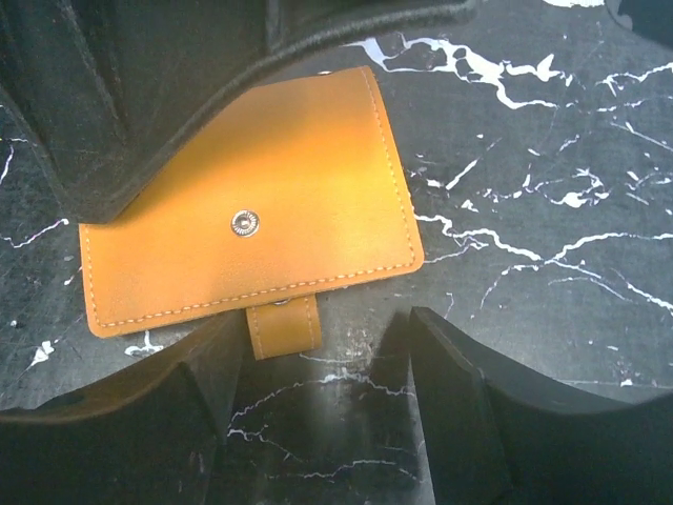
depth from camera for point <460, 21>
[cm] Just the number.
8.3
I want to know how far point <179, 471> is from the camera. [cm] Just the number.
8.5
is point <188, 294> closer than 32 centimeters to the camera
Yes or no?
yes
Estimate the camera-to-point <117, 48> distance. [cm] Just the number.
9.5
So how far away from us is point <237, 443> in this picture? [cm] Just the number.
14.5
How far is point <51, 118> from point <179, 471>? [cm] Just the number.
8.6
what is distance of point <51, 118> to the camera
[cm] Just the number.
10.7
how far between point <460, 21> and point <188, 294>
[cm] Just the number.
10.1
